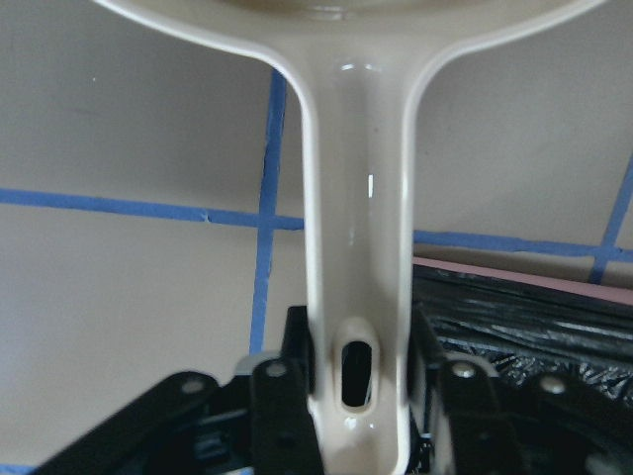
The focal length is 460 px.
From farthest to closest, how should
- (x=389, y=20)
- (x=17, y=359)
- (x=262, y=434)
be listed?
(x=17, y=359), (x=389, y=20), (x=262, y=434)

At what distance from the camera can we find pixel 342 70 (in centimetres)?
14.1

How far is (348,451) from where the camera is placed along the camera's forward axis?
155mm

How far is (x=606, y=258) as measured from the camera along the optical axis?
321mm

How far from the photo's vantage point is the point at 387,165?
5.62 inches

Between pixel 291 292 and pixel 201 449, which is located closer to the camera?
pixel 201 449

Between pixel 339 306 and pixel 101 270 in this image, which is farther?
pixel 101 270

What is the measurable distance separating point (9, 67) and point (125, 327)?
0.182m

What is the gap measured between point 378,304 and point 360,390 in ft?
0.101

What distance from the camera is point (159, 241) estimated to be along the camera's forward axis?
311 millimetres

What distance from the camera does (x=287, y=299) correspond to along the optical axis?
0.323m

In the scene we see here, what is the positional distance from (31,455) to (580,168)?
455mm

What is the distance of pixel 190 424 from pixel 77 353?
0.282 meters

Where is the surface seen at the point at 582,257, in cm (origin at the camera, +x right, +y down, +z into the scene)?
(18.3, 1.5, 32.1)

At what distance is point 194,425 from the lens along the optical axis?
0.316ft

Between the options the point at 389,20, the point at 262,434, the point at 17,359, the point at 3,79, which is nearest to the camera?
the point at 262,434

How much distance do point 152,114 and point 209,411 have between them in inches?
9.35

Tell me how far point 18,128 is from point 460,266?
0.301 metres

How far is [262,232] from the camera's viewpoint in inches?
12.24

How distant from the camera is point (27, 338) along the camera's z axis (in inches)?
12.89

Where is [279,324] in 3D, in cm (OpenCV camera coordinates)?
(-3.0, 6.3, 32.8)

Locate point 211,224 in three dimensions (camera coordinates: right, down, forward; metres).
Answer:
(-0.074, -0.008, 0.309)

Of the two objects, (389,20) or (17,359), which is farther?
(17,359)
